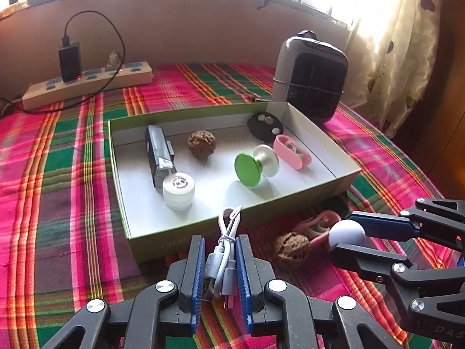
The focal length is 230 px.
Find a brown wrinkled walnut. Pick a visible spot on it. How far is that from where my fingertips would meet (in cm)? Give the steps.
Where the fingertips would meet: at (218, 243), depth: about 13.1 cm
Brown wrinkled walnut: at (201, 144), depth: about 22.4 cm
Forward = object depth - fingertip depth = 22.4 - 13.1 = 9.3 cm
Right of the fingertips: about -1.7 cm
Down from the fingertips: about -7.5 cm
Distance = sqrt(forward^2 + right^2 + down^2) = sqrt(9.3^2 + (-1.7)^2 + (-7.5)^2) = 12.1 cm
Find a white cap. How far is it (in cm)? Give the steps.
Pixel: (179, 185)
Opposite edges: (178, 172), (178, 209)
Span in pixels = 209 - 172 = 37 px
Real span: about 3.1 cm
Distance from the camera = focal length * real span / span in pixels = 230 * 3.1 / 37 = 19.3 cm
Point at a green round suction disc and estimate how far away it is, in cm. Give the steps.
Pixel: (247, 167)
Opposite edges: (239, 153), (256, 185)
Span in pixels = sqrt((256 - 239)^2 + (185 - 153)^2) = 36 px
Real span: about 3.3 cm
Distance from the camera = focal length * real span / span in pixels = 230 * 3.3 / 36 = 21.1 cm
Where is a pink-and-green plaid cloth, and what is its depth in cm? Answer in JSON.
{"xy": [30, 253], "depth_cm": 13.3}
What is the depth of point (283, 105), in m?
0.298
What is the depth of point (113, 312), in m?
0.067
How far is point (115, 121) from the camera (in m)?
0.213
